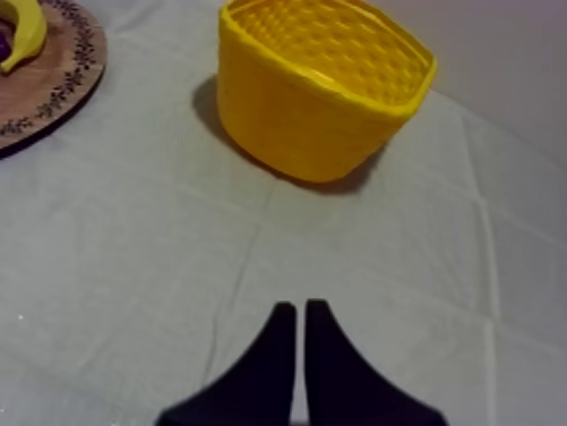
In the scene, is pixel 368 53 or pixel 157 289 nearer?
pixel 157 289

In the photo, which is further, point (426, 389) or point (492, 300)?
point (492, 300)

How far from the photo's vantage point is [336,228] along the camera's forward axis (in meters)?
0.36

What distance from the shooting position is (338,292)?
317 millimetres

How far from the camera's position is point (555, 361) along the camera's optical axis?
1.080 feet

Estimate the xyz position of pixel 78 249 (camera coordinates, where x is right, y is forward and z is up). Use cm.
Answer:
(-13.9, 27.5, -2.5)

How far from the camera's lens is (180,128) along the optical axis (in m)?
0.38

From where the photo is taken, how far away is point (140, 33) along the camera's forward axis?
0.46 metres

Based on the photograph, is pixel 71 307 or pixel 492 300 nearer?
pixel 71 307

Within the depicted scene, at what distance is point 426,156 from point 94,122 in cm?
34.2

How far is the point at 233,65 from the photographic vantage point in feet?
1.06

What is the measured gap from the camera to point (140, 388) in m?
0.23

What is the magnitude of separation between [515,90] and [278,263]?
459 mm

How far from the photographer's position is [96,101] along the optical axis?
1.208 ft

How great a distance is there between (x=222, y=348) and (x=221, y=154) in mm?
172

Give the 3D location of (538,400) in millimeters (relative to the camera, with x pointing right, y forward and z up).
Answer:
(209, 297, -157)

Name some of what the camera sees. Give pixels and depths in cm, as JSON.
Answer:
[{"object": "basket", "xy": [316, 90], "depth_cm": 29.3}]

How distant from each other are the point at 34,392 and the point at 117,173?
0.18 metres
